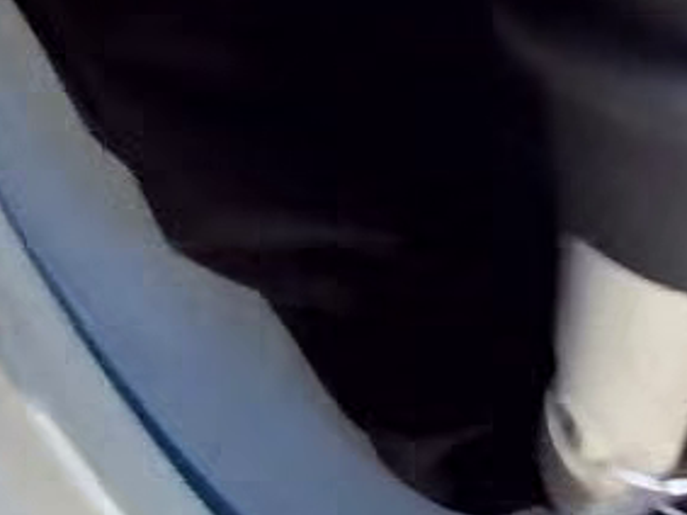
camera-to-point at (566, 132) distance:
6.0 cm
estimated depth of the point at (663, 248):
6.2 cm
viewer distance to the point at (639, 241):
6.3 cm
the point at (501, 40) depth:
5.9 cm
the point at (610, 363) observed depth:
7.4 cm
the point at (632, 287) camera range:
6.7 cm
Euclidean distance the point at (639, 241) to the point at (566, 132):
1.2 cm
